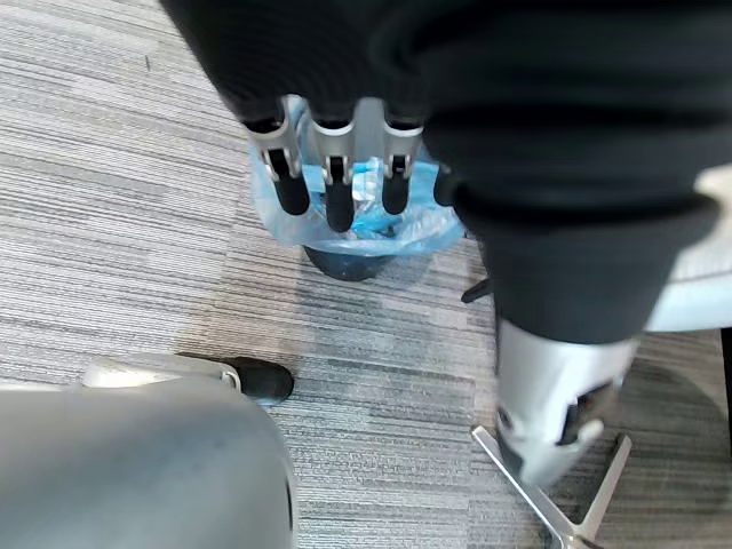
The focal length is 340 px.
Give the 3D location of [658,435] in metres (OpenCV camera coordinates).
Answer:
(0.546, 0.292, 0.676)

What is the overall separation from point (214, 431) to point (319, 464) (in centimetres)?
47.3

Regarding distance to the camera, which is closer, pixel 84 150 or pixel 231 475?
pixel 231 475

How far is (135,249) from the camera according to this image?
52.6 centimetres

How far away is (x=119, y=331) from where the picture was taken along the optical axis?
1.634ft

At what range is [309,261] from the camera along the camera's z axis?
585 millimetres

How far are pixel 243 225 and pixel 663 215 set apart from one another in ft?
1.951

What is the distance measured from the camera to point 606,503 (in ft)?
1.916

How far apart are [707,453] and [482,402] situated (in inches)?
19.77

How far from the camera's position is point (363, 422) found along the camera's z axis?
0.558 meters

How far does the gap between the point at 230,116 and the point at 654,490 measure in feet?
3.404

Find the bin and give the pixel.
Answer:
[356,235]

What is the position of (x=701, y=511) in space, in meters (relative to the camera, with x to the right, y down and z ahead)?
(0.627, 0.439, 0.661)

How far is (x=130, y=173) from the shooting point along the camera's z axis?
0.548 m

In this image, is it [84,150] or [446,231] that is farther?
[84,150]

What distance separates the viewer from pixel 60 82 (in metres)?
0.551

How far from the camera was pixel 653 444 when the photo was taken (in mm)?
669

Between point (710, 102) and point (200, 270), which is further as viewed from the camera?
point (200, 270)
